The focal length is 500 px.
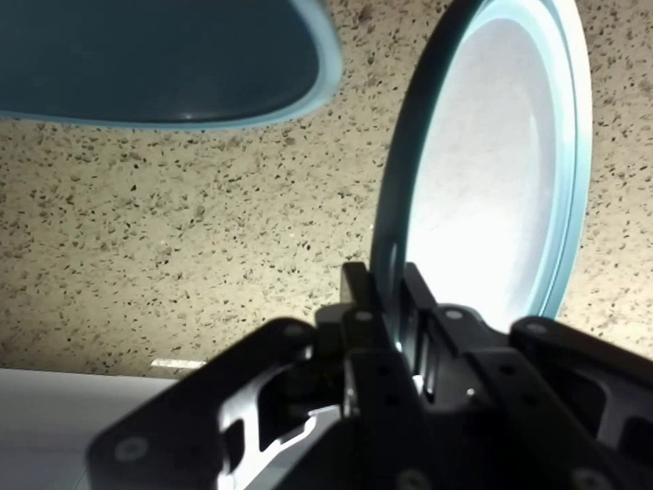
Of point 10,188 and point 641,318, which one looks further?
point 641,318

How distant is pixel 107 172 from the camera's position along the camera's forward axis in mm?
295

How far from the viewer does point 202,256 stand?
0.315 metres

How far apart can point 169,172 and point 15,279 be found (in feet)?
0.393

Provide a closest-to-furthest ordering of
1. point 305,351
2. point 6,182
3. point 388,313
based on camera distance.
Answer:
point 305,351 → point 388,313 → point 6,182

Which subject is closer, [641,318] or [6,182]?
[6,182]

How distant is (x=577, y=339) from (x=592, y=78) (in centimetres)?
25.3

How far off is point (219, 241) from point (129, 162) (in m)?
0.072

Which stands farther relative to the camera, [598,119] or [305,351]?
[598,119]

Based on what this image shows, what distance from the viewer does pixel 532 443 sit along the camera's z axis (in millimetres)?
79

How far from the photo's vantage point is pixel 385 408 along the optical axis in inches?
3.44

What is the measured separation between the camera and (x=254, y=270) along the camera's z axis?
1.054ft

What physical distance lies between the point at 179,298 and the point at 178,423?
242 mm

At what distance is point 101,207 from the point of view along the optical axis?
11.79 inches

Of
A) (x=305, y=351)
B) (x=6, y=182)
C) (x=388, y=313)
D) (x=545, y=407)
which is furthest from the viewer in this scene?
(x=6, y=182)

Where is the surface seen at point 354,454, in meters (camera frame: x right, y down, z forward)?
(0.005, 0.035, 0.084)

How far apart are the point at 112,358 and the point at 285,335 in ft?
0.815

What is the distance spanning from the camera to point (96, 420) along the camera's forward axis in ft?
1.050

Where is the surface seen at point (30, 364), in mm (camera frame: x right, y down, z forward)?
(-194, 78, 314)

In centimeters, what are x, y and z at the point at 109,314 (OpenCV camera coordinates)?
(-14.1, 4.5, 31.5)

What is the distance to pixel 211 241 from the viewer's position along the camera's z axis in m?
0.314

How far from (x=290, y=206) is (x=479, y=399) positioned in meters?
0.230

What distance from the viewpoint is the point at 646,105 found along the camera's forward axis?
32.6 cm
